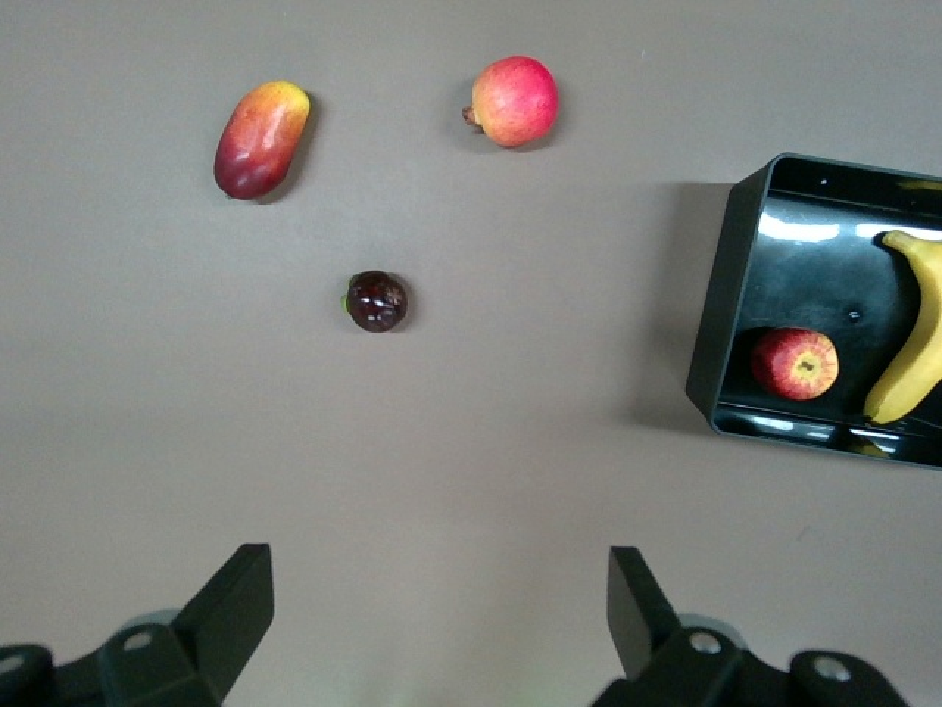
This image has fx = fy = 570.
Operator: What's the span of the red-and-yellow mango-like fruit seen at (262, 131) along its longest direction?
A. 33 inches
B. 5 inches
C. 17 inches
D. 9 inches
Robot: B
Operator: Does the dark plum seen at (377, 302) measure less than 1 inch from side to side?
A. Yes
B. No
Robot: B
